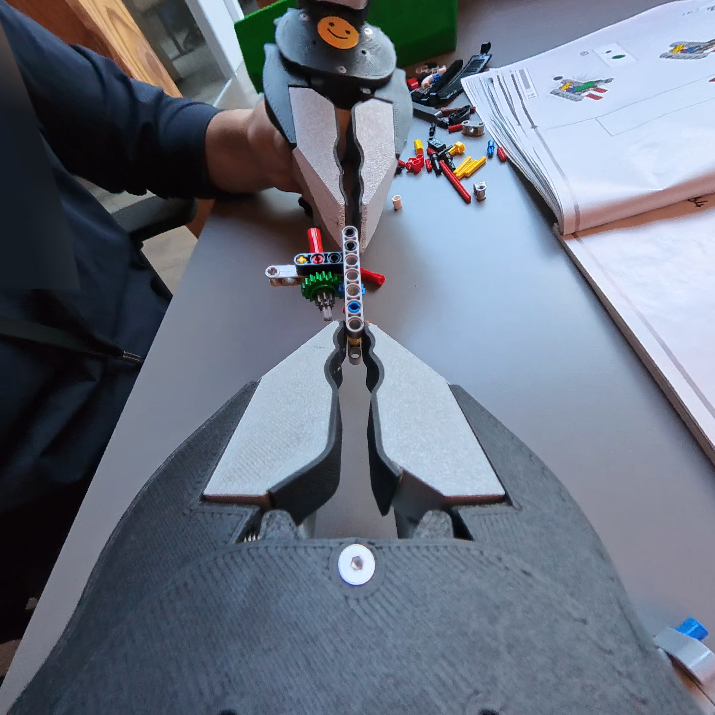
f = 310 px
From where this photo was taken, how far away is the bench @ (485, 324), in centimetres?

18.4

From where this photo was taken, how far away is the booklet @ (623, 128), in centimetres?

21.2

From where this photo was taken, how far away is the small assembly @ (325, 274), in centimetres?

14.6

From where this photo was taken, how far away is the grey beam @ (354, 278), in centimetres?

13.8

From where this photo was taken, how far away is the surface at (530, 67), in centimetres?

30.8

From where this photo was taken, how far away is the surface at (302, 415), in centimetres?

8.4

